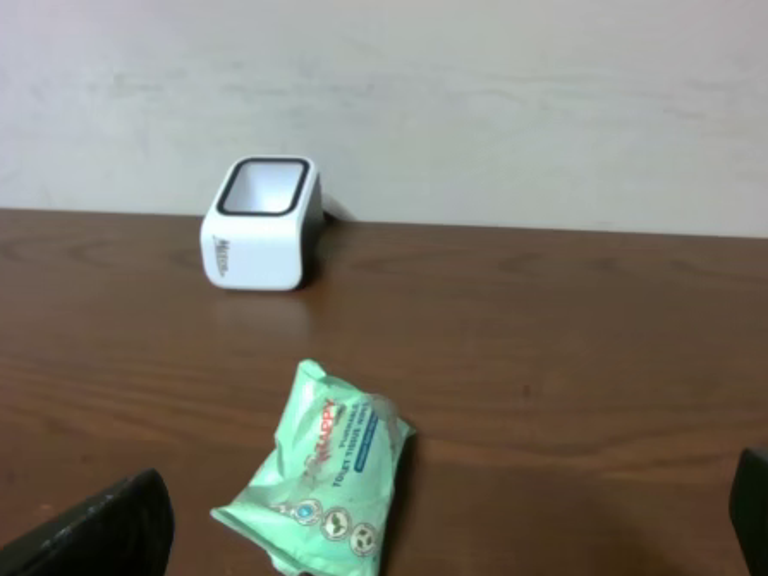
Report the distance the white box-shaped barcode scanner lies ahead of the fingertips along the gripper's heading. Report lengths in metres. The white box-shaped barcode scanner: 0.381 m.
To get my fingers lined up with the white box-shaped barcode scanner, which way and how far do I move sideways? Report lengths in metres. Probably 0.147 m left.
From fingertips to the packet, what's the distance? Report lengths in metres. Approximately 0.168 m.
